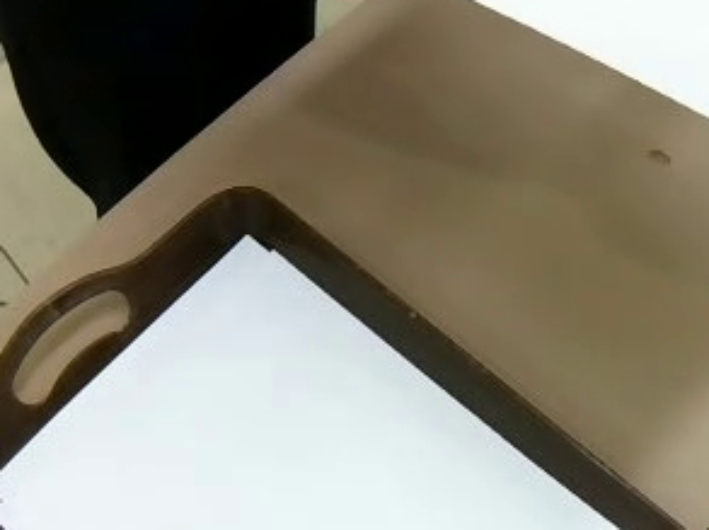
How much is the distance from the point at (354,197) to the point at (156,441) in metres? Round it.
0.19 meters.

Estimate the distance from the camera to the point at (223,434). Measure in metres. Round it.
0.47 meters.

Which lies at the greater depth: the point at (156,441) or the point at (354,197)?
The point at (354,197).

